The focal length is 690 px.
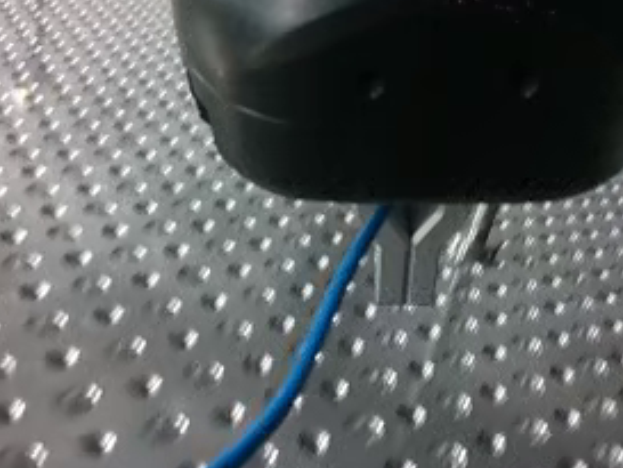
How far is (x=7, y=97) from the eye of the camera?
0.293m

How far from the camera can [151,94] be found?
337 mm

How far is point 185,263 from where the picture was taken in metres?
0.207

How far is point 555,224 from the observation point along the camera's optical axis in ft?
0.977

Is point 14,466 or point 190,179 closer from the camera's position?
point 14,466

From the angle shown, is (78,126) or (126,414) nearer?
(126,414)

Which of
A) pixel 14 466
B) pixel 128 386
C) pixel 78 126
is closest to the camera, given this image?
pixel 14 466

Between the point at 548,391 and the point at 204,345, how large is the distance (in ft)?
0.308

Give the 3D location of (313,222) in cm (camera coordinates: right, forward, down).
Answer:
(0.1, 25.0, -0.4)

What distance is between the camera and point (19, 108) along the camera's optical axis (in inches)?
11.28

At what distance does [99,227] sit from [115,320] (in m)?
0.048

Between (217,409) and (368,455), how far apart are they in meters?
0.035

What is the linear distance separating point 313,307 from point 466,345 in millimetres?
46

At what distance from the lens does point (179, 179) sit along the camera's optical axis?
0.259 metres

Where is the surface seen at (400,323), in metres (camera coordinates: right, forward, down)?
(0.026, 0.202, 0.026)

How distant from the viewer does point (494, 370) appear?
19.0 centimetres

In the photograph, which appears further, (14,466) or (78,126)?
(78,126)

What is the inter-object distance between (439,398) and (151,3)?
420 millimetres

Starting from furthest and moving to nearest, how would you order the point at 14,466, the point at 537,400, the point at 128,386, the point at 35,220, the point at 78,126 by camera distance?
the point at 78,126
the point at 35,220
the point at 537,400
the point at 128,386
the point at 14,466

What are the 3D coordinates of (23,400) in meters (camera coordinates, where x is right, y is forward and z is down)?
(-0.059, 0.146, 0.034)

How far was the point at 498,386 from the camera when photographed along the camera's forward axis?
0.183m

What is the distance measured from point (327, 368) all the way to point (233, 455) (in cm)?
3.9

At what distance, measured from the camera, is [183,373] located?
0.537 ft
